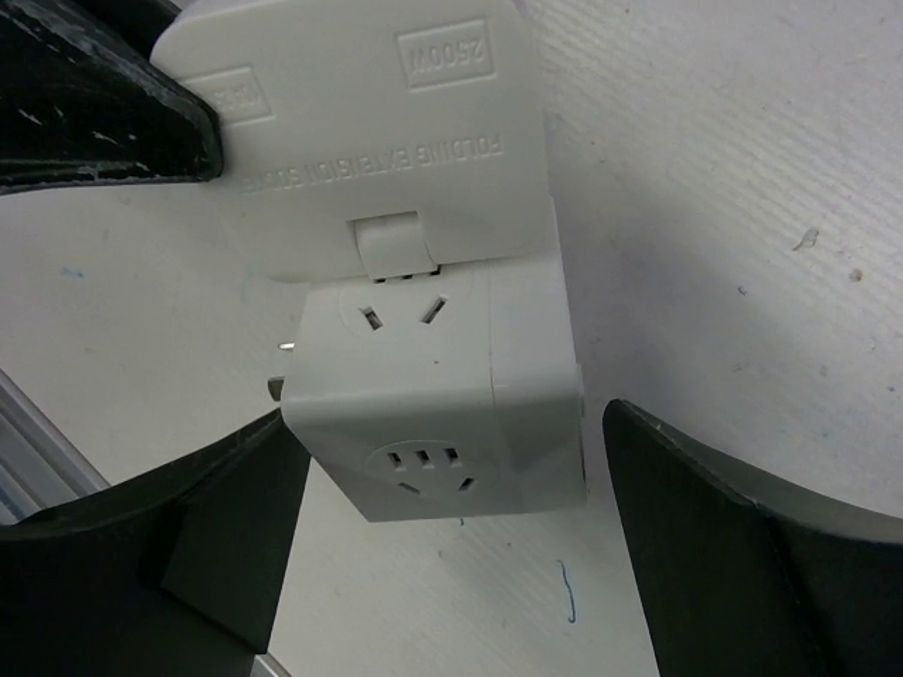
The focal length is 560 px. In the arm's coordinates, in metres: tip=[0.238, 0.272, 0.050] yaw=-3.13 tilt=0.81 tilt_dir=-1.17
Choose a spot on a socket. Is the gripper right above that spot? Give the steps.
Socket: at (438, 388)
Going straight down, the gripper lands at: (457, 414)
Offset right in the picture ~ 0.015 m (measured in the arm's xy plane; from this camera angle, the point appears left of the landing spot)
Offset up in the picture ~ 0.017 m
Picture right, in the arm's axes = (cos(yaw), sin(yaw)) = (cos(-3.13), sin(-3.13)) = (-1.000, -0.012)
Picture up, in the arm's axes = (-sin(yaw), cos(yaw)) = (0.012, -1.000)
Move = offset right * picture right + offset up * picture up = 0.015 * (-1.000, -0.012) + 0.017 * (0.012, -1.000) = (-0.015, -0.017) m
Target = tip + move = (0.238, 0.272) + (-0.015, -0.017) = (0.223, 0.255) m
Distance to move = sqrt((-0.015)**2 + (-0.017)**2) = 0.023 m
Lined up (within 0.02 m)? 0.023 >= 0.02, so no
